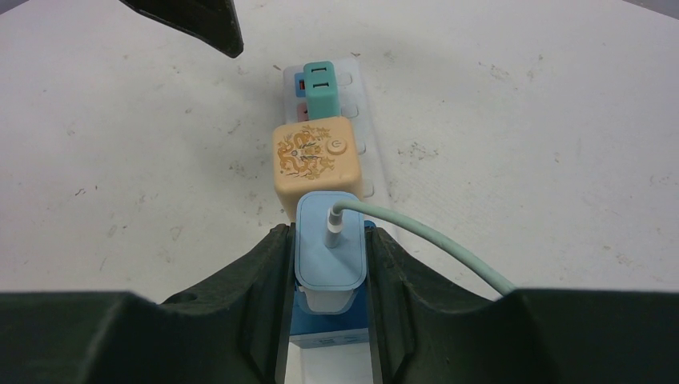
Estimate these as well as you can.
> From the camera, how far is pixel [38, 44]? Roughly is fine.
It's 45 cm away.
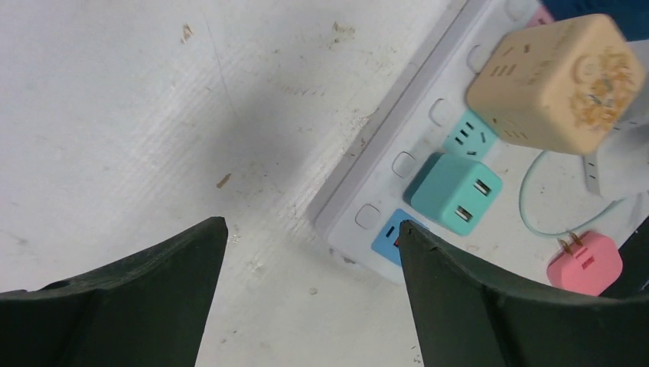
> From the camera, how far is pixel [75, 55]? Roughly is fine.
It's 18 cm away.
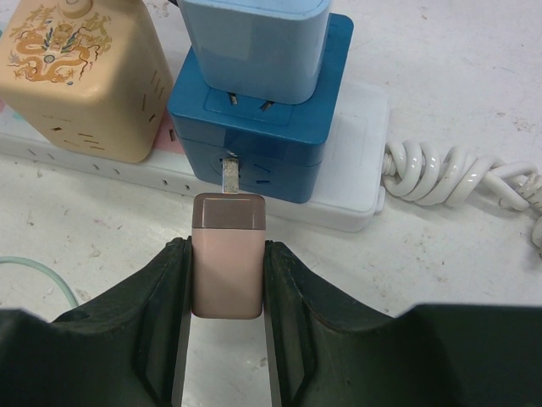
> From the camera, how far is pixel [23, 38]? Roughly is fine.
It's 14 cm away.
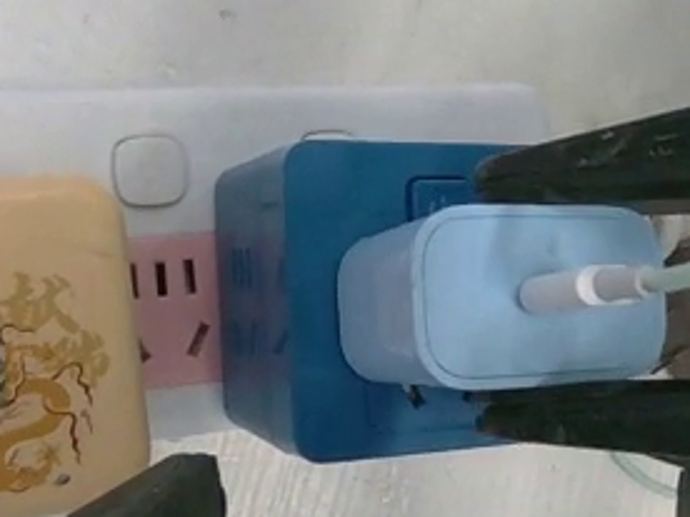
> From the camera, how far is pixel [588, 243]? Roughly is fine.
It's 16 cm away.
